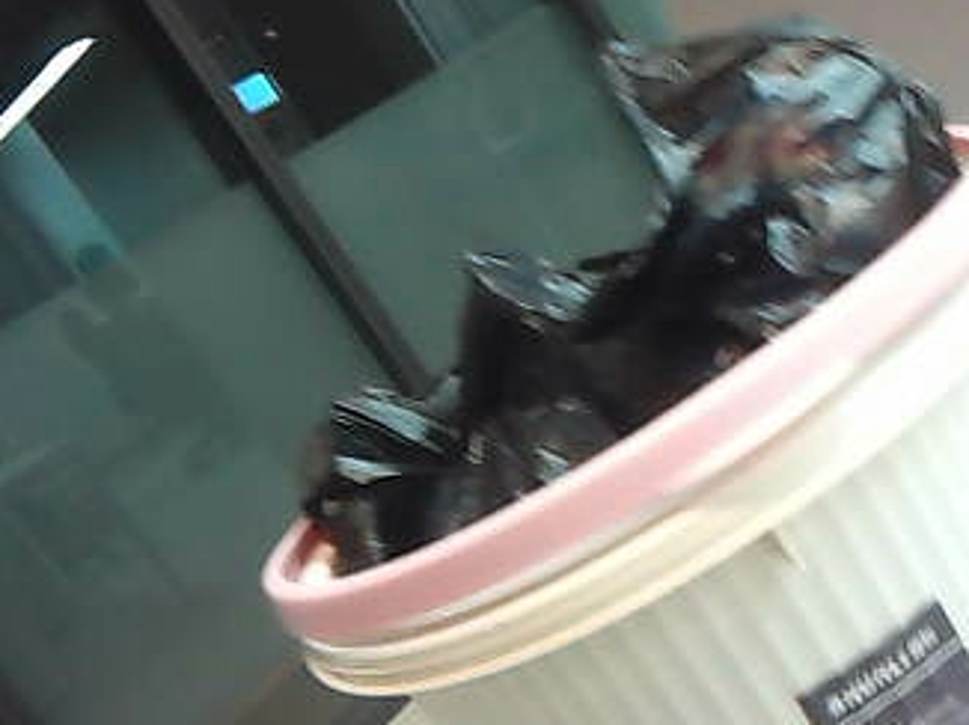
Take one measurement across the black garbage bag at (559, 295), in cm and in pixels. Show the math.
Real span ≈ 21.6 cm
Edge pixels: (307, 491), (874, 53)
Apparent span = √((874 - 307)² + (491 - 53)²) = 716 px
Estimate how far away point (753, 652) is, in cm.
32.2
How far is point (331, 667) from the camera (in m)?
0.36
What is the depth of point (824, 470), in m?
0.30
